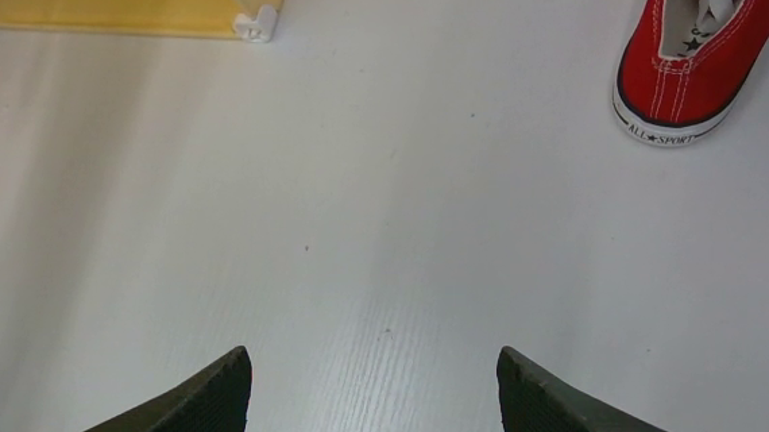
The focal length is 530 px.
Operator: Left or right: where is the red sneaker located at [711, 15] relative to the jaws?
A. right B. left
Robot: A. right
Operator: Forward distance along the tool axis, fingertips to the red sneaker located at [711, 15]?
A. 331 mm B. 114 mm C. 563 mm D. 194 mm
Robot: D. 194 mm
